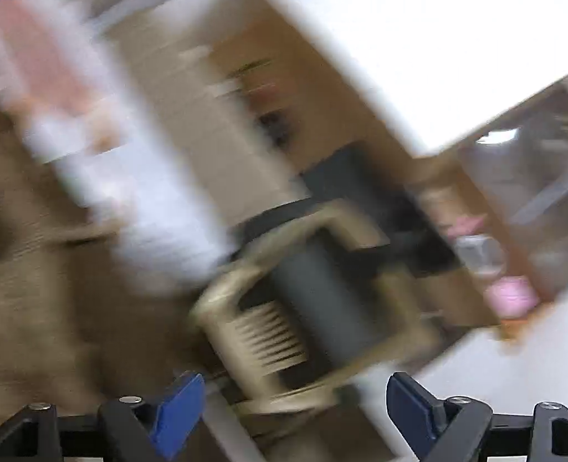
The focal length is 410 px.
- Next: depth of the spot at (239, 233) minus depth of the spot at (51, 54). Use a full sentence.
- The extra depth of the spot at (239, 233) over the spot at (51, 54) is 0.75 meters.
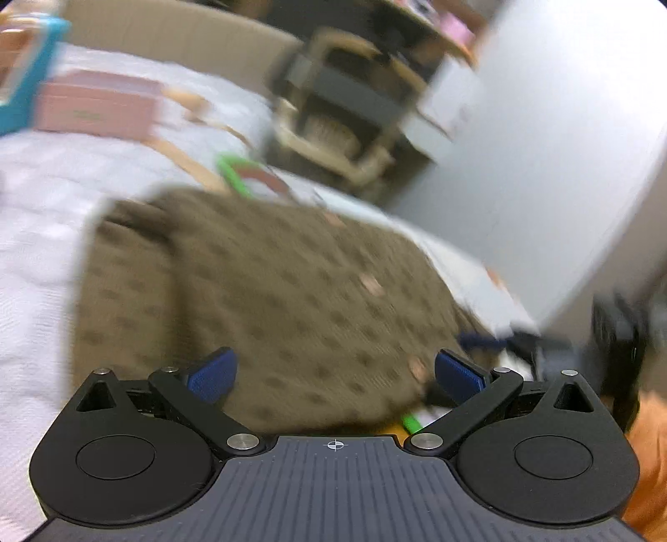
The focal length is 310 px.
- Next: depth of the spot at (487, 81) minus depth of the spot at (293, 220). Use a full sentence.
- The extra depth of the spot at (487, 81) over the spot at (293, 220) is 1.10 meters.
